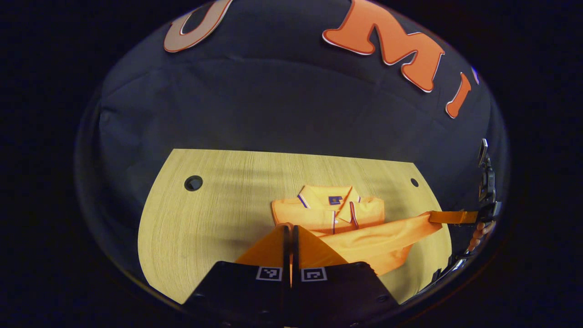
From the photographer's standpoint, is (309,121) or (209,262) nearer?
(209,262)

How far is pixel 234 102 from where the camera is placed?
315 mm

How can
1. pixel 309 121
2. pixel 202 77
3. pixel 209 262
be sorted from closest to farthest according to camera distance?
1. pixel 209 262
2. pixel 202 77
3. pixel 309 121

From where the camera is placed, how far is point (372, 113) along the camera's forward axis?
357 mm

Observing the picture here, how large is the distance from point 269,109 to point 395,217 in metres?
0.519

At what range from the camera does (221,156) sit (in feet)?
1.406

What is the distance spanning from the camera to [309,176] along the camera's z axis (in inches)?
17.01

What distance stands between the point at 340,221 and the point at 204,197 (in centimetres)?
34.3

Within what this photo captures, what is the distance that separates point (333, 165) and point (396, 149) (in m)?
0.317

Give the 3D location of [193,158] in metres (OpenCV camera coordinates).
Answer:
(-0.318, -0.030, 0.400)

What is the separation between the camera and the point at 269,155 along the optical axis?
47.3cm

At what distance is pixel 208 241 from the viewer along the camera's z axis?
23.3 cm

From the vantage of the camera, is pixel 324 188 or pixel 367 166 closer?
pixel 324 188

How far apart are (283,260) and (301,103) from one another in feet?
1.172

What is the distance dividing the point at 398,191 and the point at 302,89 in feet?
1.676

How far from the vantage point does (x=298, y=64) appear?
243 mm

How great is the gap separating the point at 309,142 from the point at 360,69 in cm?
29.3

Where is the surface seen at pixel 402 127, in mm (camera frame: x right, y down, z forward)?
(400, -161, 393)

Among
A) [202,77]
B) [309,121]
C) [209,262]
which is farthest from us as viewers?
[309,121]

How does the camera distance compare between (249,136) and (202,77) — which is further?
(249,136)

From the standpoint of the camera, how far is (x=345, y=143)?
0.466m

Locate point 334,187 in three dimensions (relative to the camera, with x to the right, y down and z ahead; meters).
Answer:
(0.124, 0.069, 0.398)

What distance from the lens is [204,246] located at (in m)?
0.221
